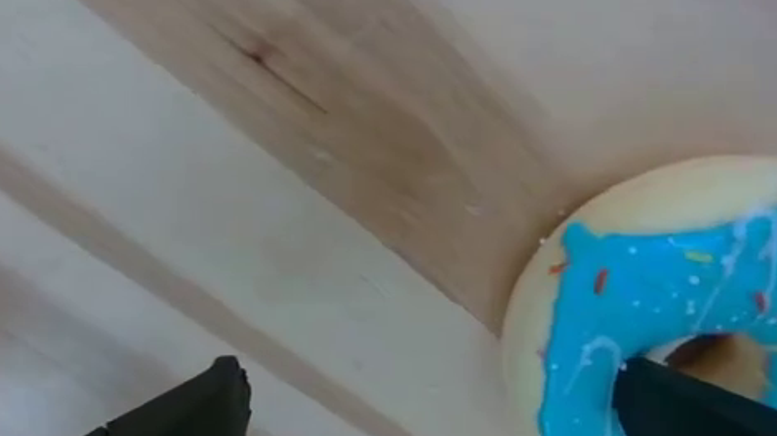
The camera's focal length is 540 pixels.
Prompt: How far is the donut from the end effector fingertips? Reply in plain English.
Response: I'd put it at 6.1cm.

